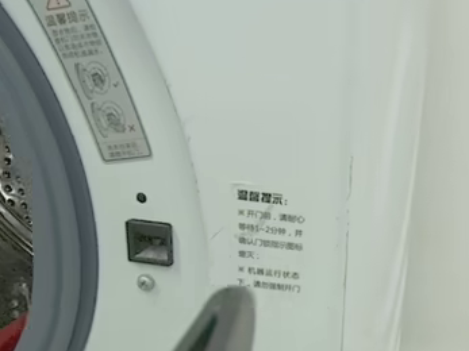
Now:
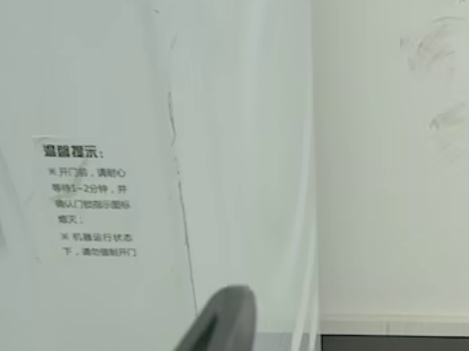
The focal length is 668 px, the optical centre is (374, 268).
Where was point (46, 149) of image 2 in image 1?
[240, 193]
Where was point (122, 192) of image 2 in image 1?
[297, 236]
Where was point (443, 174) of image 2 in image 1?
out of view
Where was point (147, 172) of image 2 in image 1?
[322, 221]
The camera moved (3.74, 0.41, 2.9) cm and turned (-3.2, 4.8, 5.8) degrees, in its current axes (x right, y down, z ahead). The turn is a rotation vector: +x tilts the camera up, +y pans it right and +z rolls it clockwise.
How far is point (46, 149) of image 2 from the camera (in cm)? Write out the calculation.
Match in image 1: (240, 193)
Lens distortion: small
With the camera's turn undone = (240, 193) rotated by (3.2, -4.8, -5.8) degrees = (170, 170)
Parallax in x = 170 - 46 = 124 px
Pixels from centre = 170 - 374 = -204 px
Depth = (focal length * move right - pixels from centre * move ahead) / parallax = (668 * 3.74 - (-204) * 2.9) / 124 = (2498.32 - (-591.6)) / 124 = 3089.92 / 124 = 24.9 cm
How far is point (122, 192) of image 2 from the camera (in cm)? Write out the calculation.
Match in image 1: (297, 236)
Lens distortion: small
With the camera's turn undone = (297, 236) rotated by (3.2, -4.8, -5.8) degrees = (234, 209)
Parallax in x = 234 - 122 = 112 px
Pixels from centre = 234 - 374 = -140 px
Depth = (focal length * move right - pixels from centre * move ahead) / parallax = (668 * 3.74 - (-140) * 2.9) / 112 = (2498.32 - (-406)) / 112 = 2904.32 / 112 = 25.9 cm
